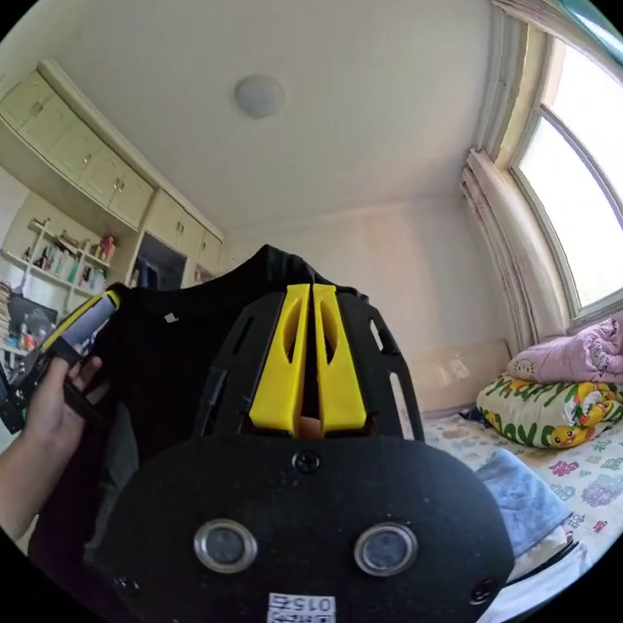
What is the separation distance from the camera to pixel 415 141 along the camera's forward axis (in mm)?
2483

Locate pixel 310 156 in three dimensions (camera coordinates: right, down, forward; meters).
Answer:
(-0.021, -2.333, 2.886)

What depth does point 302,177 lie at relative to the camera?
3287mm

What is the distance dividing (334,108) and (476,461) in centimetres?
392.6

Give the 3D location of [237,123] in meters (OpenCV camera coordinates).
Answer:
(-1.025, -2.519, 2.261)

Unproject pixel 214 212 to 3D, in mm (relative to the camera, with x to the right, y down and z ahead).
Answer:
(-1947, -1939, 3924)

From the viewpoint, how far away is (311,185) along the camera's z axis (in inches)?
136.82

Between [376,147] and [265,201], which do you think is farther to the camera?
[265,201]

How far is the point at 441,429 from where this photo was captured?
201.5 cm

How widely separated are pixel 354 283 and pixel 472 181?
2.623m

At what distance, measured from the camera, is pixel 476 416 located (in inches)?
77.29

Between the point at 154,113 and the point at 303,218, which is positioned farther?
the point at 303,218

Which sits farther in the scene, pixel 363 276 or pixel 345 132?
pixel 363 276

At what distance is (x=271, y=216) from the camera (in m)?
4.199

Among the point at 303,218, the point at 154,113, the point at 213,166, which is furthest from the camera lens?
the point at 303,218

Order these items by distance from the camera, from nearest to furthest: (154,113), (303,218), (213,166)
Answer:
1. (154,113)
2. (213,166)
3. (303,218)

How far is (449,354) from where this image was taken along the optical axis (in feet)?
9.668

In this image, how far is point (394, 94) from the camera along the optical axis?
6.043 ft

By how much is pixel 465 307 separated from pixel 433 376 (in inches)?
46.85

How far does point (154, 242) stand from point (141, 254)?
1.562 ft

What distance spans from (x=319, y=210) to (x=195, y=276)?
2.684 metres

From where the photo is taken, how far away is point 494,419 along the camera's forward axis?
60.54 inches

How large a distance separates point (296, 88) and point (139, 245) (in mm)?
3053
